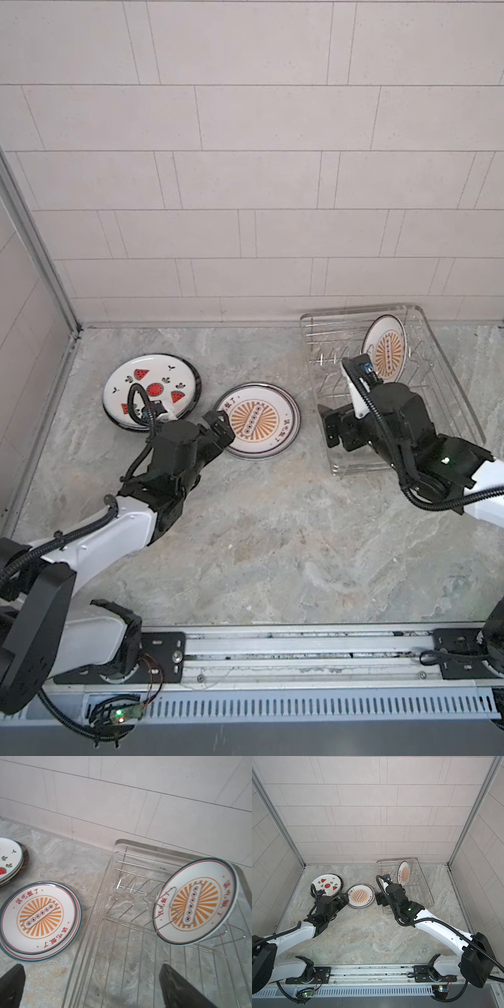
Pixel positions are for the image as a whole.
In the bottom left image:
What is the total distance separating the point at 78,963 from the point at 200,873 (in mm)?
311

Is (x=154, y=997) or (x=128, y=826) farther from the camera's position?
(x=128, y=826)

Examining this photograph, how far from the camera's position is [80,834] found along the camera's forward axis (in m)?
0.547

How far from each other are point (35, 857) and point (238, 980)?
0.617 metres

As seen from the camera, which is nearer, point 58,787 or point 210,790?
point 210,790

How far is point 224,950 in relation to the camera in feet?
1.315

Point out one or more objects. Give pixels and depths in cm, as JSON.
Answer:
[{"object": "dish rack", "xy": [145, 963], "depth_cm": 32.5}]

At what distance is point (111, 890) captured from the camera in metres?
0.427

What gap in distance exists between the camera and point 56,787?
17.78 inches

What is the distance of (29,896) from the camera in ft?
1.060

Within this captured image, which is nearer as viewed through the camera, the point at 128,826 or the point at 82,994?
the point at 82,994

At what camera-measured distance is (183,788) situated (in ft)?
1.359

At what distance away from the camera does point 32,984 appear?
0.233m

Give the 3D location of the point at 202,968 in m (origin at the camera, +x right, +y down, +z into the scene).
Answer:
(0.162, 0.180, 0.356)

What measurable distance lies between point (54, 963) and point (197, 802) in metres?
0.501

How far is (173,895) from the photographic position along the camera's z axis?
1.252 feet

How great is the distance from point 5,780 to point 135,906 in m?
0.637

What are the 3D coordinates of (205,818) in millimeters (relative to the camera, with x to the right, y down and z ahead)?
(198, -152, 451)
